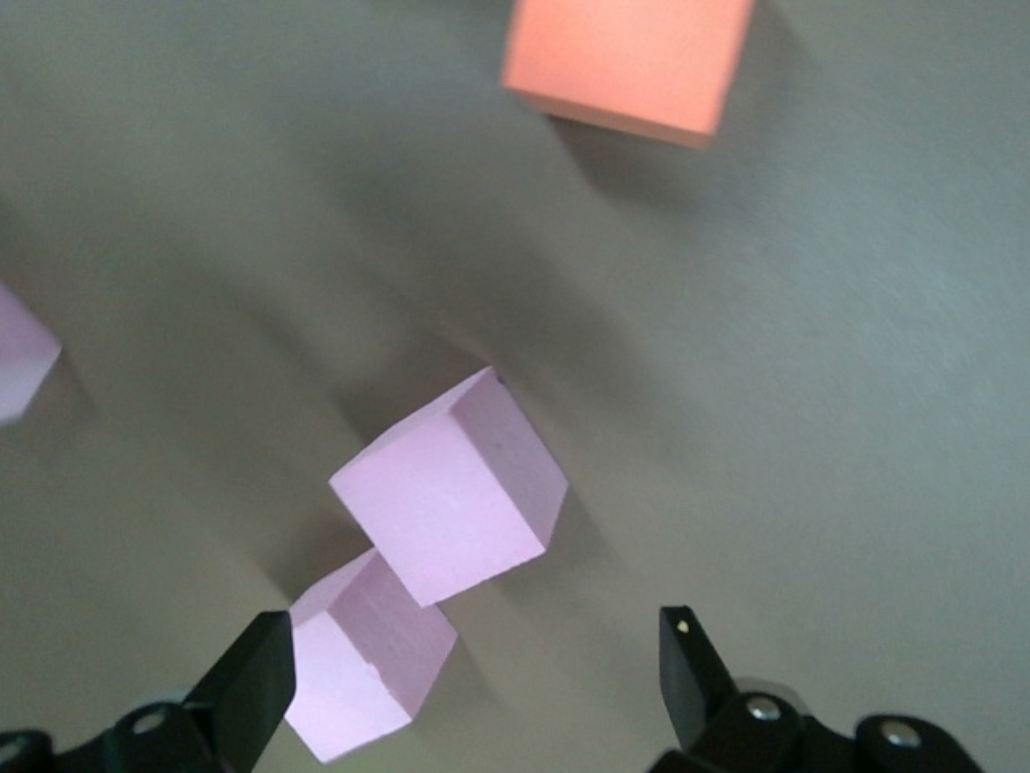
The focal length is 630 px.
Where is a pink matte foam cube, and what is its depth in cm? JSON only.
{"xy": [456, 491], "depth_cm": 22.4}
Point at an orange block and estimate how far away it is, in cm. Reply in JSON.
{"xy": [646, 68], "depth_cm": 17.3}
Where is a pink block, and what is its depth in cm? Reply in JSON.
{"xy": [370, 648], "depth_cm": 26.5}
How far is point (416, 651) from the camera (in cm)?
28.5
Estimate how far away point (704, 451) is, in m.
0.259
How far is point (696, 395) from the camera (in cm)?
25.4
